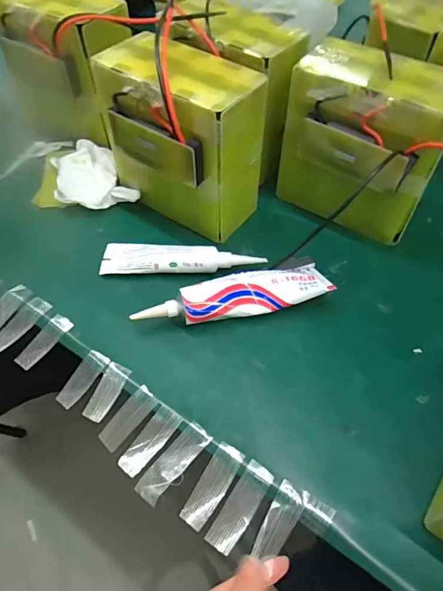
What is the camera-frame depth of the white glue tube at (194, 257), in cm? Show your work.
Edge pixels: (101, 261), (266, 258)
True span across the view ≈ 15.9 cm
Apparent span = √((266 - 101)² + (261 - 258)²) = 165 px
Focal length ≈ 410 px
Depth = focal length · true span / apparent span = 410 · 15.9 / 165 = 39.5 cm
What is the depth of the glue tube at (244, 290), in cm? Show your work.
Edge pixels: (131, 315), (335, 285)
True span across the view ≈ 18.4 cm
Apparent span = √((335 - 131)² + (315 - 285)²) = 206 px
Depth = focal length · true span / apparent span = 410 · 18.4 / 206 = 36.6 cm
